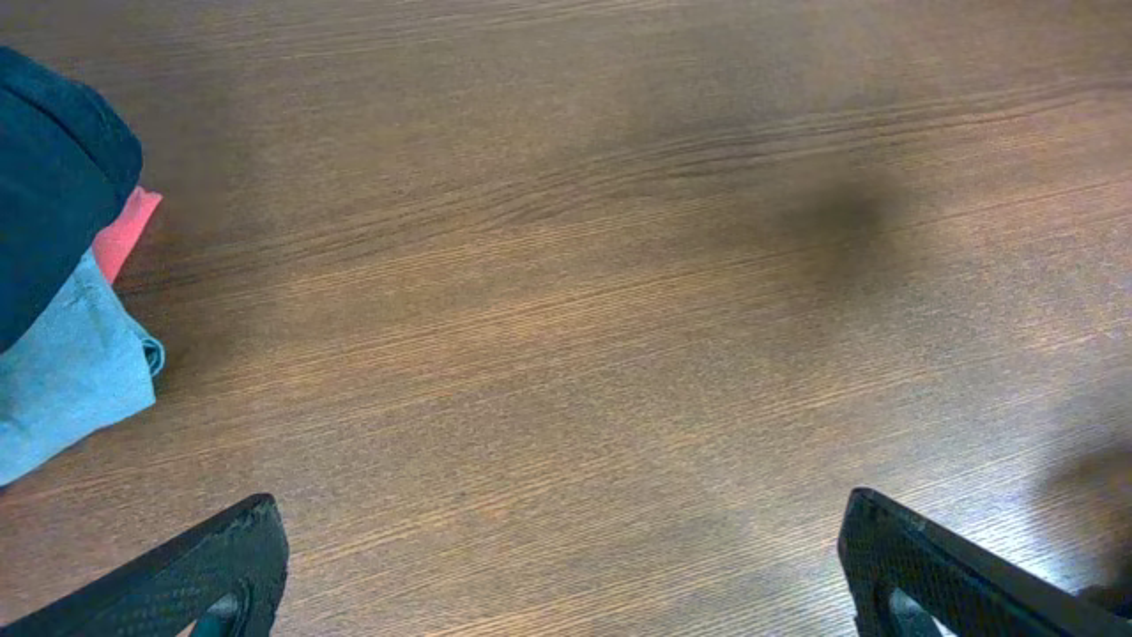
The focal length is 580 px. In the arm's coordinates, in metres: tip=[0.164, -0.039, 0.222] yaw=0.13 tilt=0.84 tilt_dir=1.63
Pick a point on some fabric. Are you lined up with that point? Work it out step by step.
Fabric: at (80, 365)
Where the gripper would land if it went straight down: (532, 539)
Offset right in the picture ≈ -0.219 m
Offset up in the picture ≈ 0.074 m
Picture right, in the arm's axes = (cos(yaw), sin(yaw)) = (cos(0.13), sin(0.13)) = (0.992, 0.130)
Picture up, in the arm's axes = (-sin(yaw), cos(yaw)) = (-0.130, 0.992)
Move = offset right × picture right + offset up × picture up = -0.219 × (0.992, 0.130) + 0.074 × (-0.130, 0.992) = (-0.227, 0.045) m
Goal = tip + move = (0.164, -0.039) + (-0.227, 0.045) = (-0.063, 0.006) m
Length of the move = √((-0.227)² + 0.045²) = 0.231 m
Lined up (within 0.02 m)? 0.231 ≥ 0.02, so no
